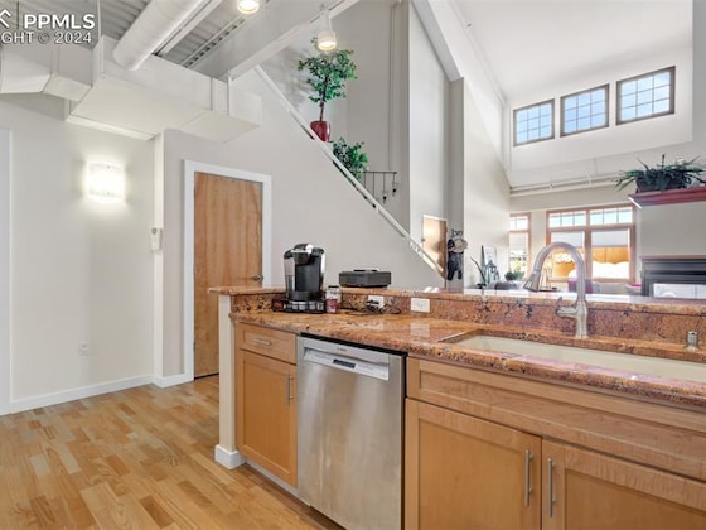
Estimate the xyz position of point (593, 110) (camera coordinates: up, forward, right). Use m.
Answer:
(3.24, 8.52, 5.02)

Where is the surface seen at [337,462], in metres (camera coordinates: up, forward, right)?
(-0.83, 1.67, -0.07)

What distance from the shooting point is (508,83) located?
9152 millimetres

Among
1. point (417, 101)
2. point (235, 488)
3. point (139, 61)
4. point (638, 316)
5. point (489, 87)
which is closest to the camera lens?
point (638, 316)

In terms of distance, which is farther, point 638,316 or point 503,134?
point 503,134

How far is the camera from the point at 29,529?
1685 millimetres

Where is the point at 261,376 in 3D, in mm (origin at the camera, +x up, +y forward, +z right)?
(-579, 2054, -477)

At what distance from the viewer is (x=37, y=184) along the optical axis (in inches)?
119

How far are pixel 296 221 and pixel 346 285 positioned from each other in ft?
7.30

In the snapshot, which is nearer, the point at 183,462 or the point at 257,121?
the point at 183,462

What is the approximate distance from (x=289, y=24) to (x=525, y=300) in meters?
2.45

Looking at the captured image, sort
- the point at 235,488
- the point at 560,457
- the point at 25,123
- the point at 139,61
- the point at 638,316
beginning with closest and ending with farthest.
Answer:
the point at 560,457 < the point at 638,316 < the point at 235,488 < the point at 139,61 < the point at 25,123

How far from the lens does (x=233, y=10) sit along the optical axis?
2.91 m

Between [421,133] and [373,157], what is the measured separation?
3.15 feet

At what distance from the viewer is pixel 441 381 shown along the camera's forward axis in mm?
1384

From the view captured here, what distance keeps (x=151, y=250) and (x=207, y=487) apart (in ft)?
7.82

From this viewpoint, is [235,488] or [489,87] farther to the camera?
[489,87]

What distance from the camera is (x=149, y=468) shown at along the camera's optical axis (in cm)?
219

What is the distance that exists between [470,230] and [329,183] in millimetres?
4033

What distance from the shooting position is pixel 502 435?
1.24 m

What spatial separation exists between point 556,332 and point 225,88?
293cm

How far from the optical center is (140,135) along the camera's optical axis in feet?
11.7

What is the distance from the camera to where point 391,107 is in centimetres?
713
